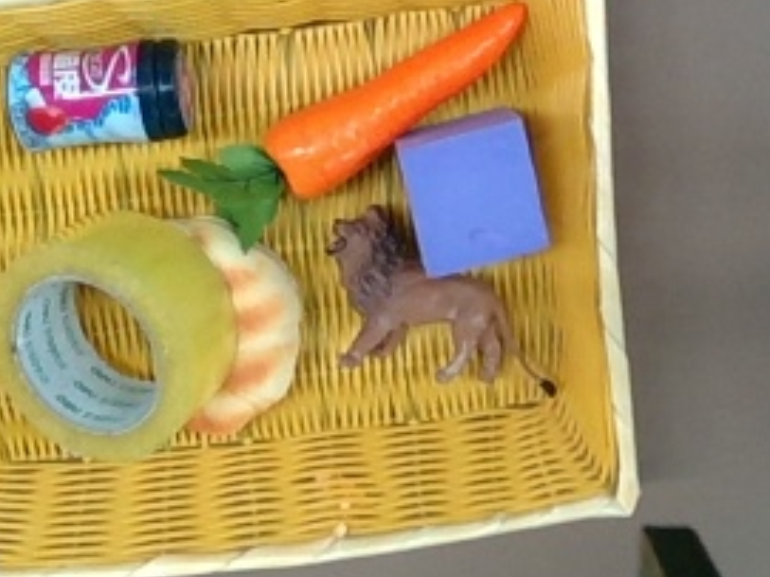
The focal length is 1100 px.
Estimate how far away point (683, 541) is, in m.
0.140
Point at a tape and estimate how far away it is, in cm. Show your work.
Pixel: (103, 416)
Endpoints: (26, 416), (197, 245)
Span in pixels = √((197 − 26)² + (416 − 245)²) = 242 px
Real span ≈ 11.9 cm
Distance from the camera = focal length × real span / span in pixels = 1100 × 11.9 / 242 = 54.1 cm
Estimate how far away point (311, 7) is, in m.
0.528
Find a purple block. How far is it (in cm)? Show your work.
Pixel: (470, 177)
Endpoints: (454, 119), (490, 263)
Span in pixels = √((490 − 454)² + (263 − 119)²) = 148 px
Real span ≈ 6.8 cm
Distance from the camera = focal length × real span / span in pixels = 1100 × 6.8 / 148 = 50.5 cm
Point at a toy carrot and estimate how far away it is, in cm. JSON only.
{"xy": [325, 140], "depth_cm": 52.2}
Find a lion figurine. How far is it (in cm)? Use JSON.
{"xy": [387, 288], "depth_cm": 54.6}
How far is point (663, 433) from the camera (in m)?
0.596
